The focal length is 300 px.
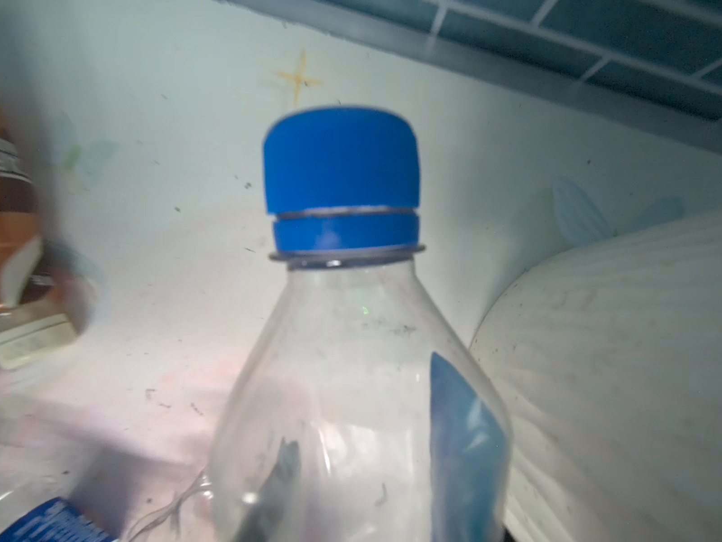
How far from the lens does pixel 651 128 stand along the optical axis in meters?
0.244

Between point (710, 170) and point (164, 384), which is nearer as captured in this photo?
point (164, 384)

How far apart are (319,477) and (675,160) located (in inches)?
12.75

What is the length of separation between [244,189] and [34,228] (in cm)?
11.5

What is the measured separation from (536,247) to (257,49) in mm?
231

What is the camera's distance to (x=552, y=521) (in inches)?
4.09

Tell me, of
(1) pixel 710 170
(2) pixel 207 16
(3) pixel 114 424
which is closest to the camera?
(3) pixel 114 424

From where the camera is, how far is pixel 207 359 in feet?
0.644

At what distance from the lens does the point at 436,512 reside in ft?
0.212

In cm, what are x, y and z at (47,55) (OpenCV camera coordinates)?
(-19.6, -12.6, 20.0)

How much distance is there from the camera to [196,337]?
7.74 inches

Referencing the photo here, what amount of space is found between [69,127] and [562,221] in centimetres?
33.6

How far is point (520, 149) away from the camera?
0.223 meters

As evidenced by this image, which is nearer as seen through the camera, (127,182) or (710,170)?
(127,182)

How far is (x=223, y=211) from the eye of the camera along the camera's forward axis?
0.666 feet

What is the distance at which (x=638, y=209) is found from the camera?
229 millimetres

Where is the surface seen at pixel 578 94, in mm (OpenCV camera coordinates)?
(171, -130, 244)
